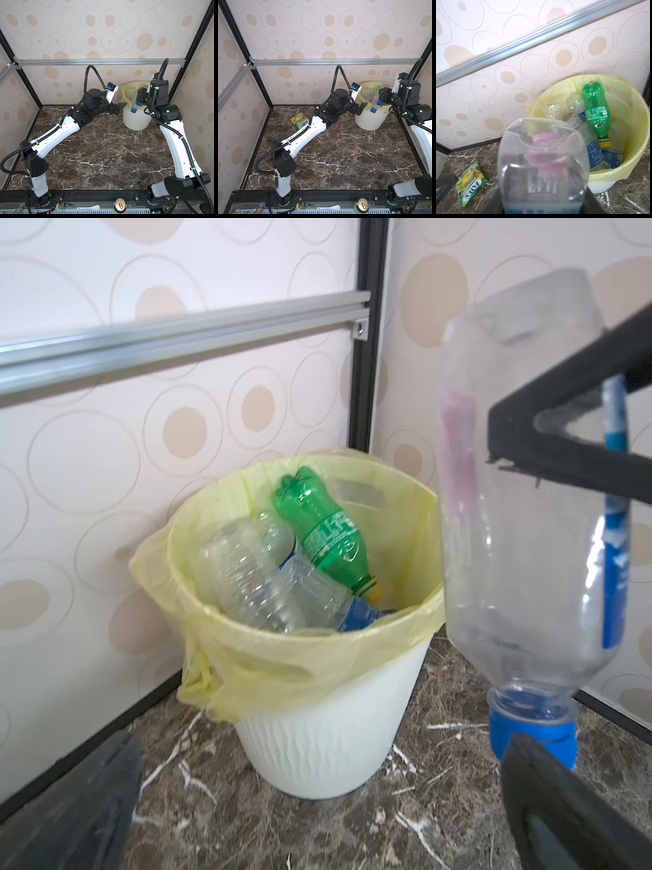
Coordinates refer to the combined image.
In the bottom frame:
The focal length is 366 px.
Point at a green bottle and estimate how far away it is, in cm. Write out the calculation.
Position in the image: (326, 531)
Edge pixels: (283, 477), (368, 591)
Size in the image = √((368 - 283)² + (591 - 477)²) = 142 px
Actual size ≈ 15.0 cm
Depth = focal length · actual size / size in the image = 366 · 15.0 / 142 = 38.7 cm
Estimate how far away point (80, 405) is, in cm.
35.2
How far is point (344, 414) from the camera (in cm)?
64.7
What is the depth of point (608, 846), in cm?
6.2
